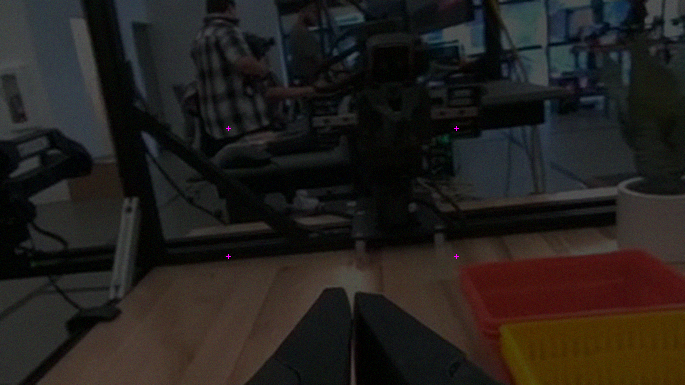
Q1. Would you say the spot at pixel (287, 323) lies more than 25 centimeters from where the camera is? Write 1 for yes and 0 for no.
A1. 1

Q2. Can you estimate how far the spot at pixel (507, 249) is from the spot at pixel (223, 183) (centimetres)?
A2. 39.9 centimeters

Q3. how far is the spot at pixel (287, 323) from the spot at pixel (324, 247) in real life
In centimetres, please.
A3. 21.1 centimeters

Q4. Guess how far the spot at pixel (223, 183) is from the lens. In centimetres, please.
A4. 79.4 centimeters

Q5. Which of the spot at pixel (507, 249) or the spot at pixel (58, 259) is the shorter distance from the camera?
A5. The spot at pixel (507, 249)

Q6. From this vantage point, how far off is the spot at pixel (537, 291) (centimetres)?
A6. 48.6 centimeters

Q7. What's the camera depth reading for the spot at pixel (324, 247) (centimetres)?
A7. 76.9 centimeters

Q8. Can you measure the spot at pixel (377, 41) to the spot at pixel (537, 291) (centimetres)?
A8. 30.1 centimeters

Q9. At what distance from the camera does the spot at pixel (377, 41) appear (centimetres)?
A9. 59.7 centimeters

